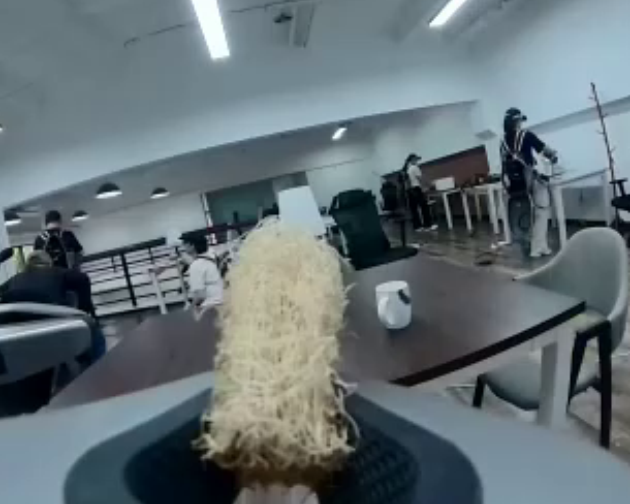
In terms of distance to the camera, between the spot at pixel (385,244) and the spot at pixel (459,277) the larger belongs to the spot at pixel (385,244).
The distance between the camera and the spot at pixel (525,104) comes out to 3.8 m.
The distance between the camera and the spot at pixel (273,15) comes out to 3.4 m.
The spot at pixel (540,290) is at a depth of 0.7 m.
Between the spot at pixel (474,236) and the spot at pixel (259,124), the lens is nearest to the spot at pixel (259,124).
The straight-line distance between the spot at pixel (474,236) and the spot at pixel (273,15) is 4.4 m.
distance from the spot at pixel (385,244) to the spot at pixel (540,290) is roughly 2.5 m
